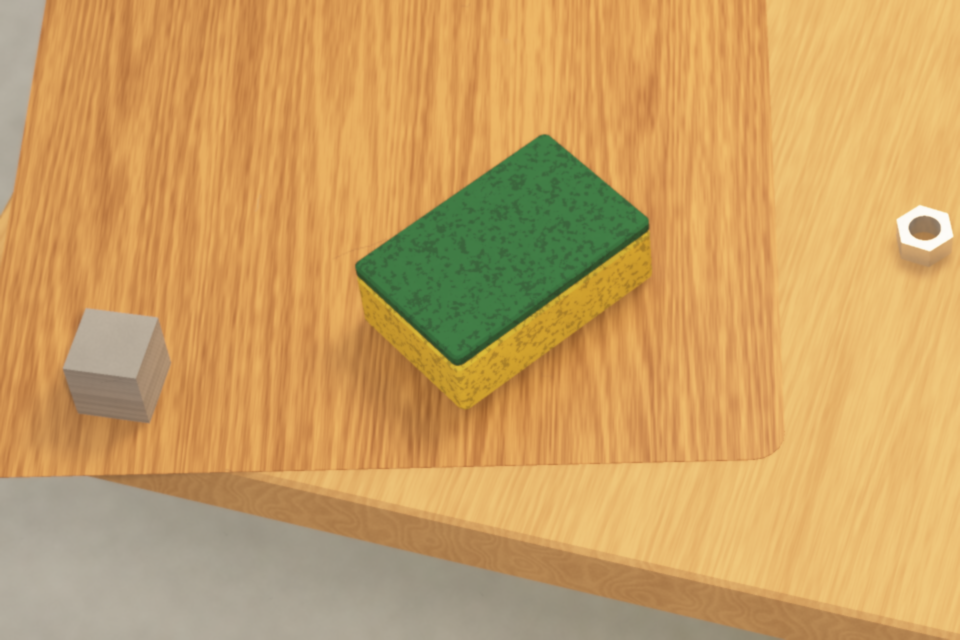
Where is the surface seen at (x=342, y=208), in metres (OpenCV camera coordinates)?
(-0.054, -0.044, 1.103)

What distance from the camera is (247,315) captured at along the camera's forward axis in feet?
3.525

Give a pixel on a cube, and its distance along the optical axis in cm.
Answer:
(117, 365), 102.9 cm

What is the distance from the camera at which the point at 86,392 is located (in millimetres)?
1040

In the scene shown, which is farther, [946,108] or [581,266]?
[946,108]

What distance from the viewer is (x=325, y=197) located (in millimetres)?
1107

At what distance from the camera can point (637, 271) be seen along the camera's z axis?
1057mm

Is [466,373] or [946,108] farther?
[946,108]

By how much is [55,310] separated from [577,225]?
206 millimetres

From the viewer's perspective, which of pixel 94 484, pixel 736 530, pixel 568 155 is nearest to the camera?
pixel 736 530

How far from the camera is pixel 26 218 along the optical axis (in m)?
1.114

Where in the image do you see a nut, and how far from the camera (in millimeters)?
[928,225], 1067 millimeters

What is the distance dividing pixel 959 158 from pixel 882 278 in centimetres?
6.7

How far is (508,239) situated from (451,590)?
78.5cm

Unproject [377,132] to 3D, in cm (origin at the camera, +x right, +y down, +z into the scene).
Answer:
(-4.1, -7.5, 112.5)

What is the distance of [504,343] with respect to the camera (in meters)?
1.025

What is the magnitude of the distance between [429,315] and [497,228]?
46 mm

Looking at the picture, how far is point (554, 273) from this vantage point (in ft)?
3.380

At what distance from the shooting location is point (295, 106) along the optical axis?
3.733 feet
